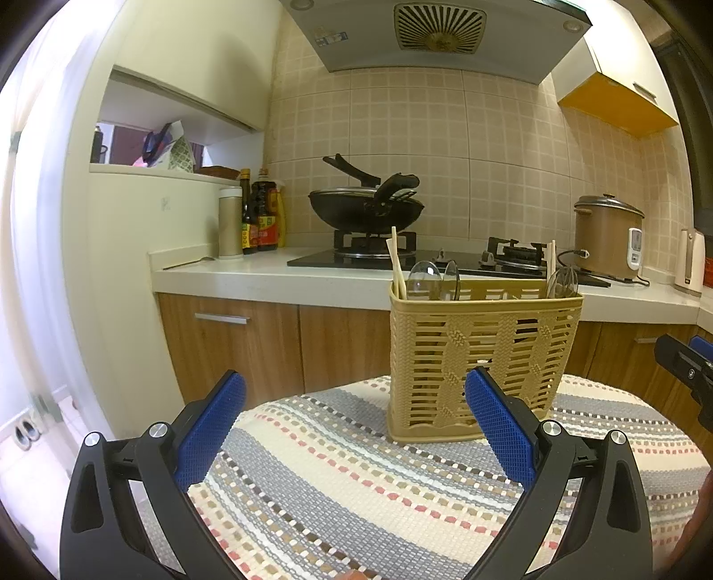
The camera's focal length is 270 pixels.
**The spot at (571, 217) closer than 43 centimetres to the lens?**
No.

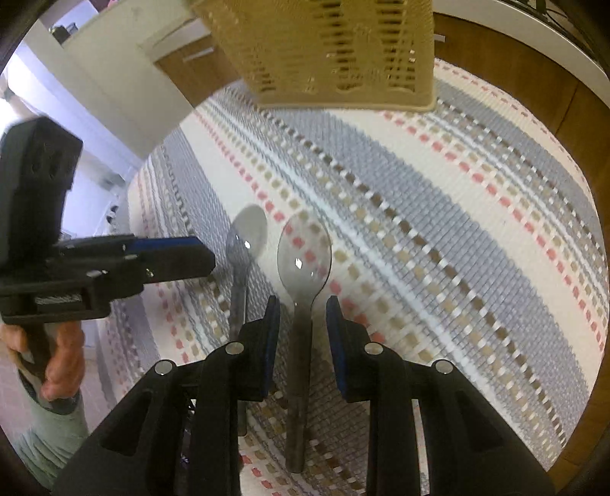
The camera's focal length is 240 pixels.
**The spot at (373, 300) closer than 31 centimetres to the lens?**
Yes.

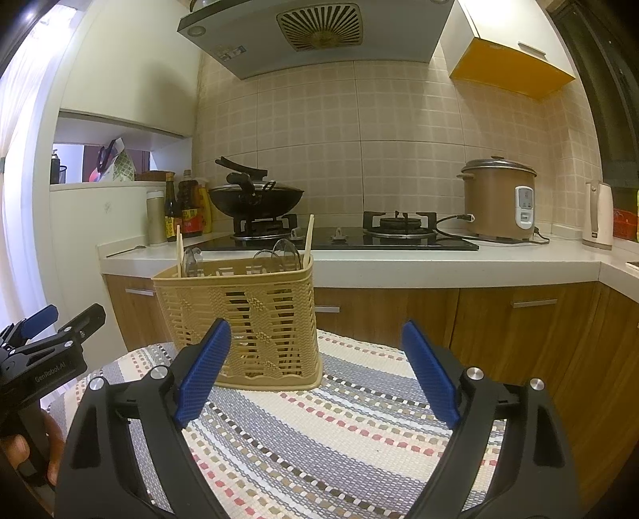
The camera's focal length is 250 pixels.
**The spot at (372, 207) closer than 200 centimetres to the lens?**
Yes.

